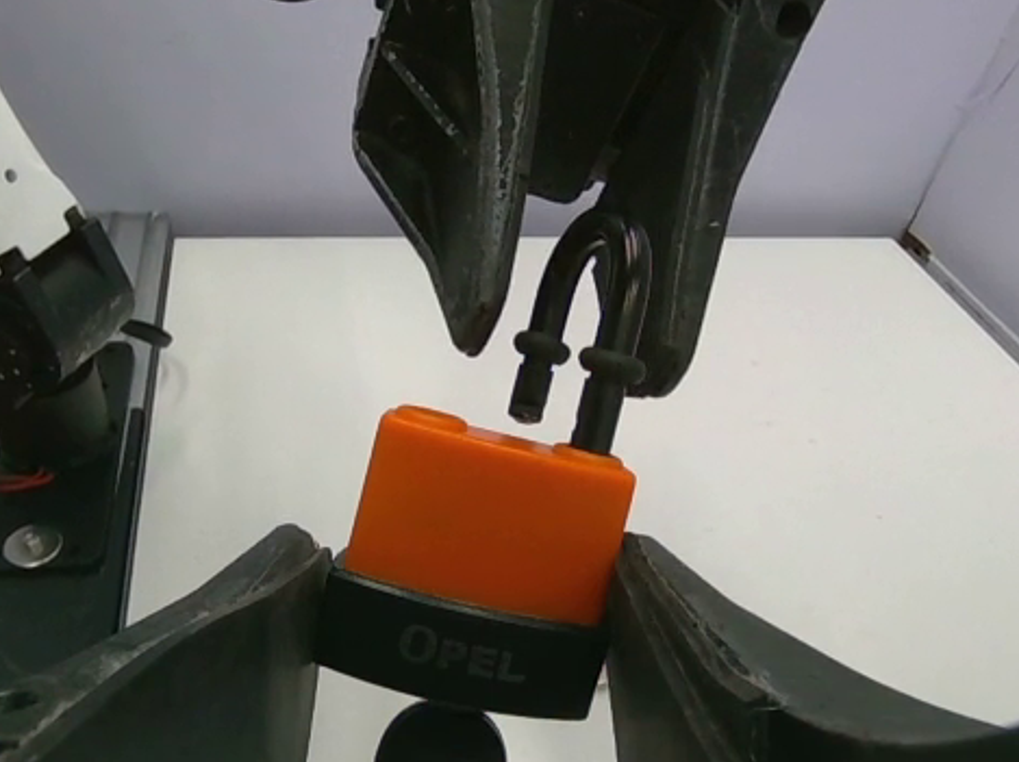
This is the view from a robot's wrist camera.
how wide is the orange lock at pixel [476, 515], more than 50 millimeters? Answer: Nope.
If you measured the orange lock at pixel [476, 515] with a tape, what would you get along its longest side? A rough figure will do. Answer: 41 millimeters.
